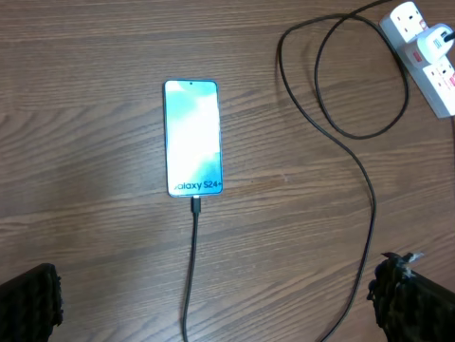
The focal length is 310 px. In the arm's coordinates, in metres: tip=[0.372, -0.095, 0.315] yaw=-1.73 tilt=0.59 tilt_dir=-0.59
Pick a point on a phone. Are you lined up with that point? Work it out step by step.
Phone: pixel (193, 151)
Going straight down, the gripper lands at: (141, 213)
Gap right in the image ≈ 0.068 m
Gap up in the image ≈ 0.084 m
Image right, in the arm's axes = (cos(yaw), sin(yaw)) = (cos(-1.73), sin(-1.73)) = (-0.159, -0.987)
Image up, in the arm's axes = (-sin(yaw), cos(yaw)) = (0.987, -0.159)
Move = gap right × image right + gap up × image up = 0.068 × (-0.159, -0.987) + 0.084 × (0.987, -0.159) = (0.072, -0.080) m
New position = tip + move = (0.372, -0.095) + (0.072, -0.080) = (0.444, -0.175) m
Length of the move = √(0.072² + (-0.080)²) = 0.108 m
Lined up (within 0.02 m)? 0.108 ≥ 0.02, so no
